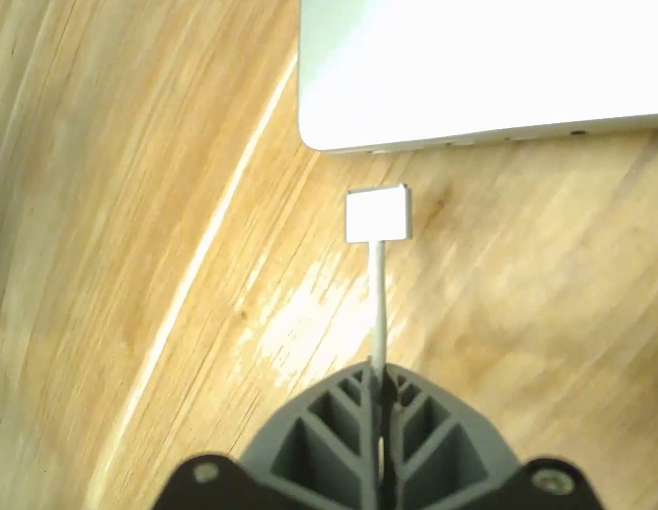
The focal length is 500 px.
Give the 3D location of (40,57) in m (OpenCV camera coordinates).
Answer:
(-0.169, -0.113, 0.275)

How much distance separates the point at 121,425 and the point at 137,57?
0.163m

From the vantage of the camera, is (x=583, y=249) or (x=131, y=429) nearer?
(x=583, y=249)

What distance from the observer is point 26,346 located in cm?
27.8

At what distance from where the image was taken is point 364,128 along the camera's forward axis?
12.7 centimetres

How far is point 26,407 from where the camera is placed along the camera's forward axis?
28.0 centimetres

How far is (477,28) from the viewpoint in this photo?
109 millimetres

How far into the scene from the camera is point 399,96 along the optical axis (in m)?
0.121

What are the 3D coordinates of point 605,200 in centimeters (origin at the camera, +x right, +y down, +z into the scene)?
(6.4, -1.3, 10.7)

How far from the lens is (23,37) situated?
0.293 m

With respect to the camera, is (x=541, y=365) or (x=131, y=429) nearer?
(x=541, y=365)

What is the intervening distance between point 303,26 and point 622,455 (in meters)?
0.139

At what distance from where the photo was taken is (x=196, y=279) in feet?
0.622

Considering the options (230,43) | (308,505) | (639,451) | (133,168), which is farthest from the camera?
(133,168)

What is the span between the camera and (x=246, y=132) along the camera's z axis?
0.175m

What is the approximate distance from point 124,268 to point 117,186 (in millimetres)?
37

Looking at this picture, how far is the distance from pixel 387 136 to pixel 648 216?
0.064m
